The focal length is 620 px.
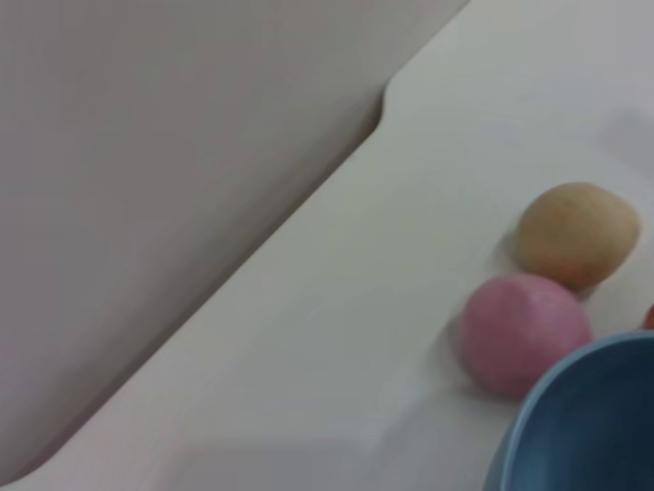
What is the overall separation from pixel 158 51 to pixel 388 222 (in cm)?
18.1

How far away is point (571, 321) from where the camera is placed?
30.5cm

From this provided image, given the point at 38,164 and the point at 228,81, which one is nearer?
the point at 38,164

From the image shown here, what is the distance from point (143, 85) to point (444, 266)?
0.661ft

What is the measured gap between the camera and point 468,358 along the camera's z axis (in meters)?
0.33

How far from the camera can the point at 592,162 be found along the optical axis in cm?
42.0

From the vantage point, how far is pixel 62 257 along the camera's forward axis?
1.022 feet

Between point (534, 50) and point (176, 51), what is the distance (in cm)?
31.4

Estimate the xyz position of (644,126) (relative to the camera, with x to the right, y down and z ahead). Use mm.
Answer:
(224, -84, 435)

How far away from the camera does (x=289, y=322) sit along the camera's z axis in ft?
1.22

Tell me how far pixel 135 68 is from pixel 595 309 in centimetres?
27.5

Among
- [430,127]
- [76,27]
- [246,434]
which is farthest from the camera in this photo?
[430,127]

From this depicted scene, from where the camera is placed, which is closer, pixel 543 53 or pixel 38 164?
pixel 38 164

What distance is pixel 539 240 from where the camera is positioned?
1.147 feet

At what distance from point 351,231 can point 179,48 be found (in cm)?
16.0

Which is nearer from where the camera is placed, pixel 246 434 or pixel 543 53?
pixel 246 434

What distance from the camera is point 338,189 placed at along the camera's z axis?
16.97 inches

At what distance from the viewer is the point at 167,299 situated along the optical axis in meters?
0.40

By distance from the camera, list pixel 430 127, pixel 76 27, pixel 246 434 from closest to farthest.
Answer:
pixel 76 27
pixel 246 434
pixel 430 127

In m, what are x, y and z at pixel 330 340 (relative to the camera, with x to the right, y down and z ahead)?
(0.006, 0.053, 0.360)

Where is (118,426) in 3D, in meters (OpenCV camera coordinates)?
(-0.111, 0.097, 0.344)

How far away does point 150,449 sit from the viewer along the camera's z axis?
333 millimetres

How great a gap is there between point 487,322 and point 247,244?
0.19 m
